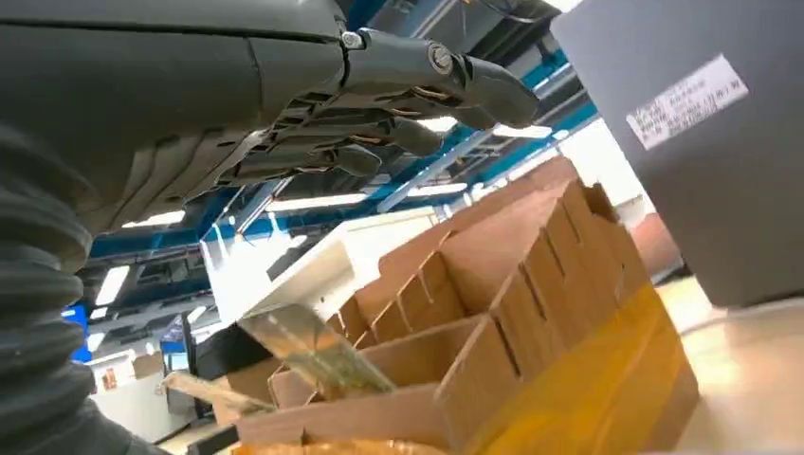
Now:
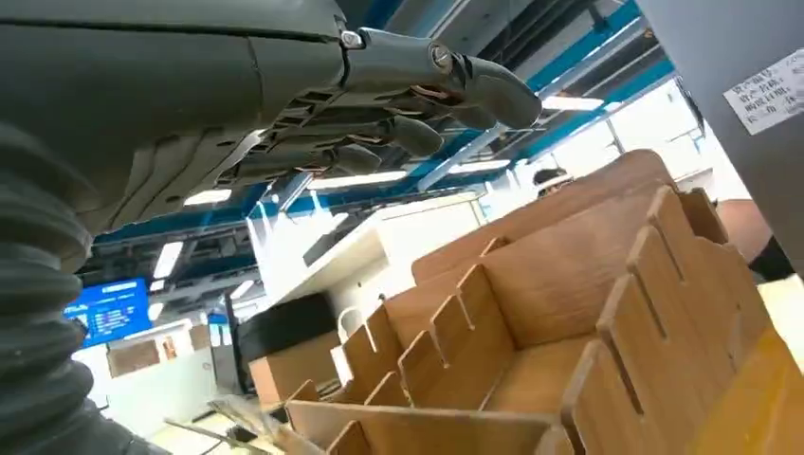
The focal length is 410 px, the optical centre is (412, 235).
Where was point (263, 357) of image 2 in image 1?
[223, 376]
